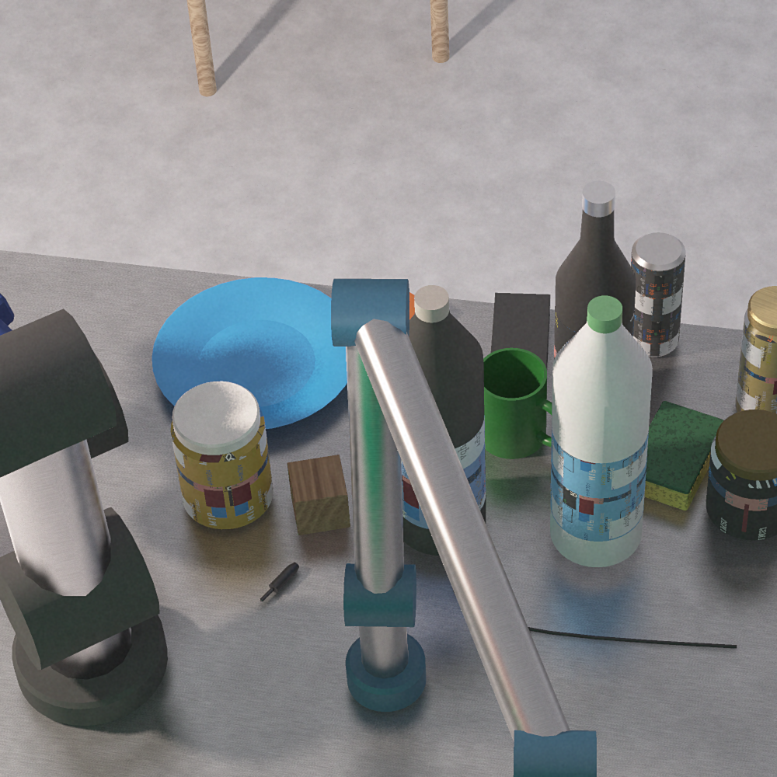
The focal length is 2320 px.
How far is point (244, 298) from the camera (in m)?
2.430
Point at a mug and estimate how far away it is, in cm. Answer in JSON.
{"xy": [515, 403], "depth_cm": 222.6}
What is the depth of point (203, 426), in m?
2.165
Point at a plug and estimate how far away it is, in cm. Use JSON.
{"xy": [281, 580], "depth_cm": 218.9}
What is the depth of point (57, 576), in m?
1.983
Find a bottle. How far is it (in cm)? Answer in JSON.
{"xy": [599, 440], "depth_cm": 205.6}
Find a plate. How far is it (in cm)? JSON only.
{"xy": [254, 346], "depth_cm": 239.6}
